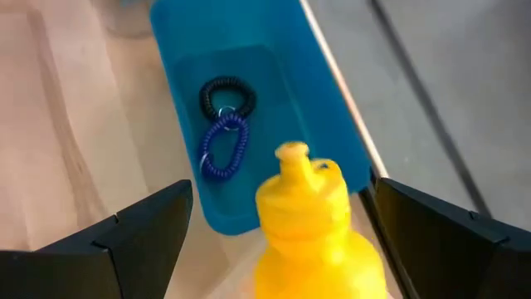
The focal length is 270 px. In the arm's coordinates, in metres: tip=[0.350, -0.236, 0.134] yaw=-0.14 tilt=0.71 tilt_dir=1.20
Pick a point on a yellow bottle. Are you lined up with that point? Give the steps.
Yellow bottle: pixel (305, 229)
Going straight down, the gripper lands at: (280, 199)
Error right in the image ≈ 0.012 m
Error up in the image ≈ -0.013 m
Image right, in the arm's axes = (cos(yaw), sin(yaw)) = (cos(-0.14), sin(-0.14)) = (0.990, -0.140)
Image up, in the arm's axes = (-sin(yaw), cos(yaw)) = (0.140, 0.990)
Move = error right × image right + error up × image up = 0.012 × (0.990, -0.140) + (-0.013) × (0.140, 0.990) = (0.010, -0.015) m
Target = tip + move = (0.350, -0.236) + (0.010, -0.015) = (0.360, -0.251) m
Distance to move = √(0.010² + (-0.015)²) = 0.018 m
Lined up (within 0.02 m)? 0.018 < 0.02, so yes
